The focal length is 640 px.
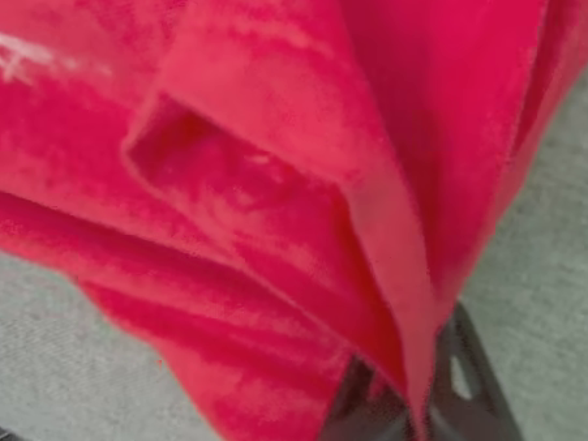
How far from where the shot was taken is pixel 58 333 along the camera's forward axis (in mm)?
151

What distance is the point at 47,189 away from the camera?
126 millimetres

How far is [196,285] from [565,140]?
7.1 cm

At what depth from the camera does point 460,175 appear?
9.7 cm

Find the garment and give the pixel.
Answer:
[257,131]

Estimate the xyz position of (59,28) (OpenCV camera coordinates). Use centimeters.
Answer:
(-3.8, -3.1, 11.5)

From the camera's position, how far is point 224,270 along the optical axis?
12.1 centimetres

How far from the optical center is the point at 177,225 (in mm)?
118

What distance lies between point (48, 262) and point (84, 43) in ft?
0.140

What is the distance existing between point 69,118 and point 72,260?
0.026 m

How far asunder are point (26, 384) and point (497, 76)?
0.427ft

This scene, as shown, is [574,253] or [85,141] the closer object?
[574,253]

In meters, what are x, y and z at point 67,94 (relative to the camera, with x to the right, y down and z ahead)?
(-0.039, -0.022, 0.121)

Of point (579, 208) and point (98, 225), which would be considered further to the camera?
point (98, 225)

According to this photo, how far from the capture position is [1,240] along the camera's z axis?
0.437ft

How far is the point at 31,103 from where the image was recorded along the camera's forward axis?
0.124 meters

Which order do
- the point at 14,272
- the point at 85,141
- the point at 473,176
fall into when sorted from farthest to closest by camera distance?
the point at 14,272 → the point at 85,141 → the point at 473,176

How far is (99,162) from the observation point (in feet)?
0.399
